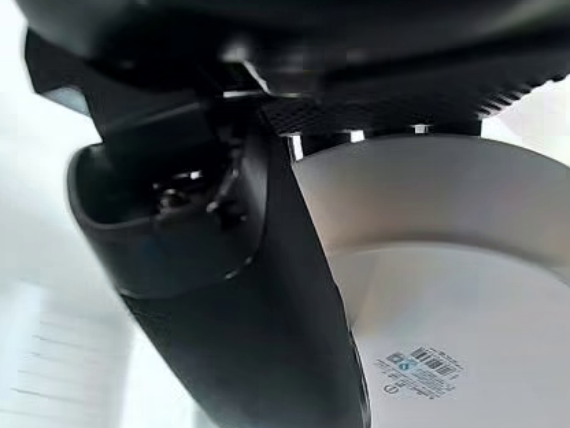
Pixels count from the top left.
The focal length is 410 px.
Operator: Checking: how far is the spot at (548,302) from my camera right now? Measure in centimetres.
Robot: about 10.0cm
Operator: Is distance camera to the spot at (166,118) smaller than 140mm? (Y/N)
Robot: Y
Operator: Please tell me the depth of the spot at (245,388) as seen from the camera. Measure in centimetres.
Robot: about 7.1cm
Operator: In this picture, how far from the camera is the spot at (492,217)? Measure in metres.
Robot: about 0.099m
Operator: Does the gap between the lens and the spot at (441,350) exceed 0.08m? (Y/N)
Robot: Y
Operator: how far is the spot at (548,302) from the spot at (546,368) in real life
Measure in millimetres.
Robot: about 30mm
